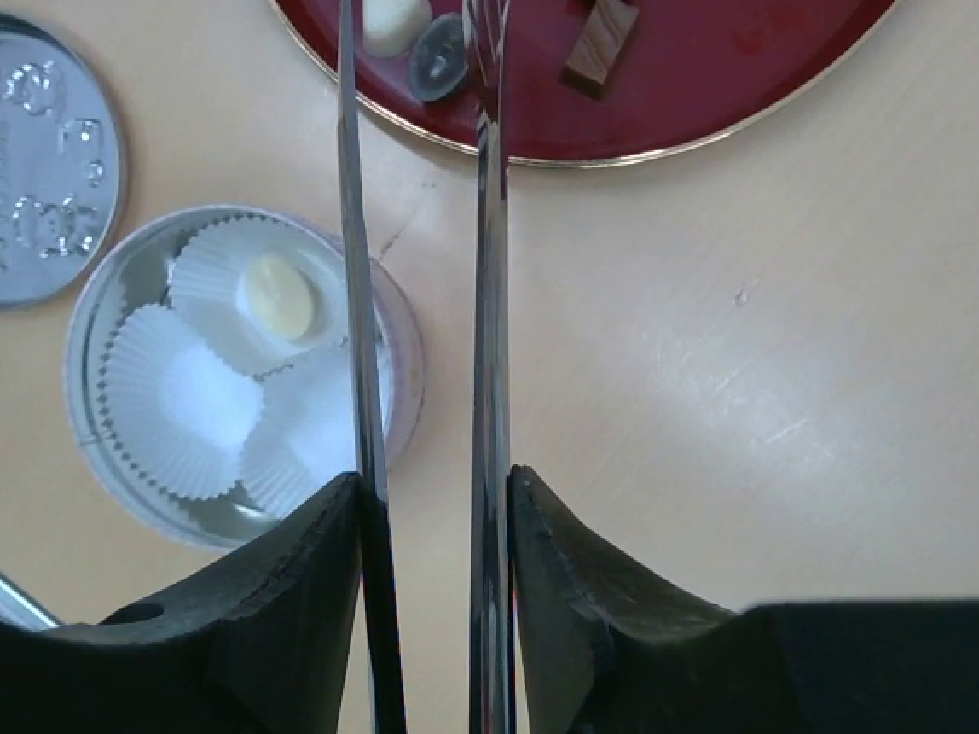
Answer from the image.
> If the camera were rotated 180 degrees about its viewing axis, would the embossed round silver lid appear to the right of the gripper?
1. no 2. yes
2
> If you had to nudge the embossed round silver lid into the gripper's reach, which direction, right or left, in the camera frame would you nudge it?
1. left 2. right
2
